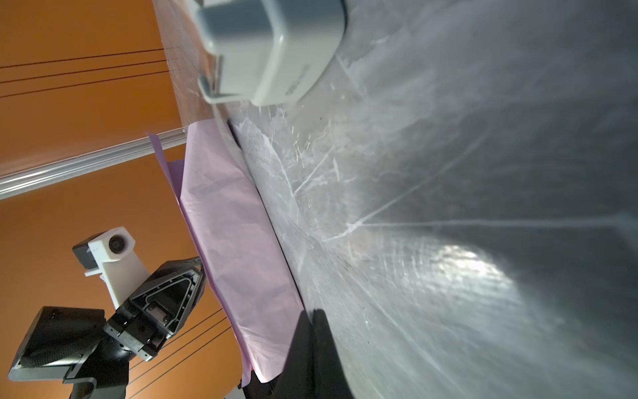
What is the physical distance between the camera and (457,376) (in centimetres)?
9.6

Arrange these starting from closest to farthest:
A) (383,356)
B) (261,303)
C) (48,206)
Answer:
(383,356) → (261,303) → (48,206)

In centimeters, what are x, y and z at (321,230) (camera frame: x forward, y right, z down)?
(15.4, 0.7, 2.4)

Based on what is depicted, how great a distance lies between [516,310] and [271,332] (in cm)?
23.7

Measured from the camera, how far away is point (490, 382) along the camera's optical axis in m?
0.082

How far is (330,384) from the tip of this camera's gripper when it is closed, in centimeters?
3.7

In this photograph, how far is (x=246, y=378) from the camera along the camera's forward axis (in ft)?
0.802

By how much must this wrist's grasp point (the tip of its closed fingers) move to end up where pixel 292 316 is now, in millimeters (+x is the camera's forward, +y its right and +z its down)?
(169, -21, 86)

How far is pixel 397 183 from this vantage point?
0.084 meters

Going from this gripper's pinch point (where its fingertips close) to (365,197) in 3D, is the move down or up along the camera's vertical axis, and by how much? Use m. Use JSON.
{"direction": "up", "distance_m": 0.048}

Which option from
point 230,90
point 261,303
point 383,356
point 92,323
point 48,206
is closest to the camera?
point 230,90

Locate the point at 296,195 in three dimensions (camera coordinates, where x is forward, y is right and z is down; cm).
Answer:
(16.7, -1.1, 0.1)

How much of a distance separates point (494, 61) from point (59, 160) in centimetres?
104.4

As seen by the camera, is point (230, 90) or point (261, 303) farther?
point (261, 303)

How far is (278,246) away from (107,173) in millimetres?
833

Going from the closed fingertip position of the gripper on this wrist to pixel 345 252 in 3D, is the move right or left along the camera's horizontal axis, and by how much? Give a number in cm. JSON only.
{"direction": "right", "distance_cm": 2.2}

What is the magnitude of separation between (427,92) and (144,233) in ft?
3.113

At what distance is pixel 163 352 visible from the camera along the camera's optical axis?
2.493 ft

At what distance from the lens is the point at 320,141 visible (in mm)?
115

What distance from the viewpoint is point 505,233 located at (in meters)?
0.060

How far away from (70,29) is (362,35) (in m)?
0.570

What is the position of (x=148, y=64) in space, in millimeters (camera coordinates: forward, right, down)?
(515, -377, -278)

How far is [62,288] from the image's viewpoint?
678 mm

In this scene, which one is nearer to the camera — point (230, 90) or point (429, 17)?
point (429, 17)

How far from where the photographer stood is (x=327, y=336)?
7.6cm

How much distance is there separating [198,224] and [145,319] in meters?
0.139

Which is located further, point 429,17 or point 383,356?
point 383,356
